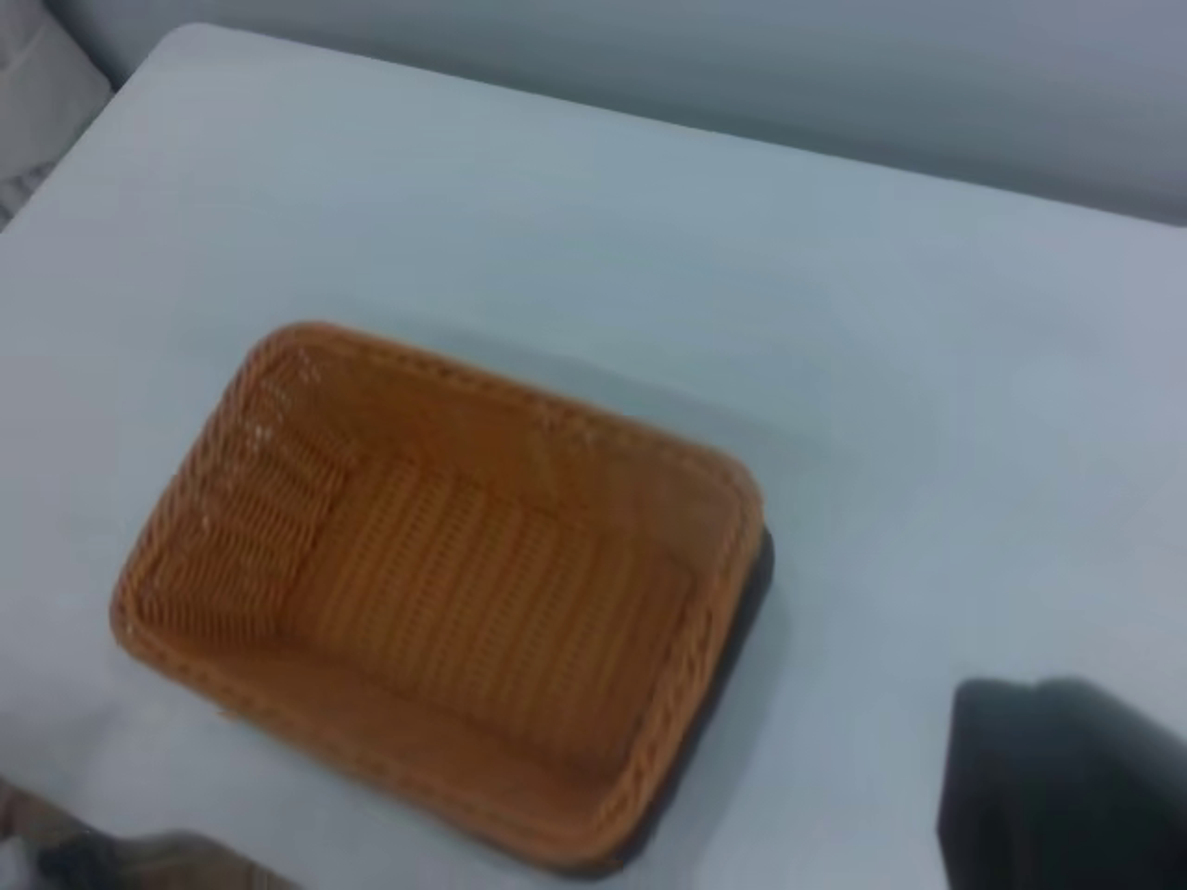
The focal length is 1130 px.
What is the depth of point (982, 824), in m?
0.114
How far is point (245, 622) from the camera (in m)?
0.629
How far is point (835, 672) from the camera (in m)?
0.606
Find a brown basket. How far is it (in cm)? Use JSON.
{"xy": [447, 573], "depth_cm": 62.9}
